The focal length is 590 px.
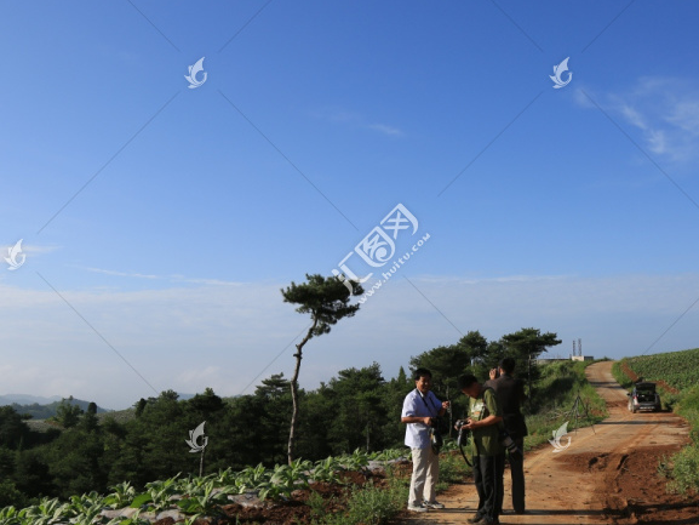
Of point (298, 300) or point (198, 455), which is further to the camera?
point (198, 455)

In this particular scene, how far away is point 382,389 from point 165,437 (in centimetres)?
2261

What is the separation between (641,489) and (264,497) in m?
6.34

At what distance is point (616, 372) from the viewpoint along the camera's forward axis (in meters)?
67.4

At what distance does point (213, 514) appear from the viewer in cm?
709

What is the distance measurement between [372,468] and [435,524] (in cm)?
427

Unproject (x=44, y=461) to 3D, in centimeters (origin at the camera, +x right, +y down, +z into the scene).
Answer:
(-3300, 2162, 6609)

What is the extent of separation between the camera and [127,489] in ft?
27.9

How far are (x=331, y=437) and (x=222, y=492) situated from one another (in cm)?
5206

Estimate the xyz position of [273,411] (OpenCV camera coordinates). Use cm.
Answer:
(-723, 1436, 5718)

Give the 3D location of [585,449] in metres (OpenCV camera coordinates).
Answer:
(6.32, 5.00, 15.47)

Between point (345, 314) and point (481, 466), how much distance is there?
24.7 metres

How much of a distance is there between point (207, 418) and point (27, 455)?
2243 cm

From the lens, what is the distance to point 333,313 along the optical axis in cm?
3174

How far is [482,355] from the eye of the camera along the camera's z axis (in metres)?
63.4

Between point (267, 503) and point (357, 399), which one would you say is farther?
point (357, 399)

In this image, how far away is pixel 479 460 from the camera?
7.40 m

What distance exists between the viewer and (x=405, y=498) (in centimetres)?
847

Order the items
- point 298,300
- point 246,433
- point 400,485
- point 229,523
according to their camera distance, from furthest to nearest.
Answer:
point 246,433
point 298,300
point 400,485
point 229,523

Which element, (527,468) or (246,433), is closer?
(527,468)

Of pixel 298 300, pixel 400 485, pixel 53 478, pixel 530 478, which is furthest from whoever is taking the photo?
pixel 53 478

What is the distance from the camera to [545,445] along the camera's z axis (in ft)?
54.8

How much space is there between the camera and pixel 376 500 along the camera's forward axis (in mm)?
7564
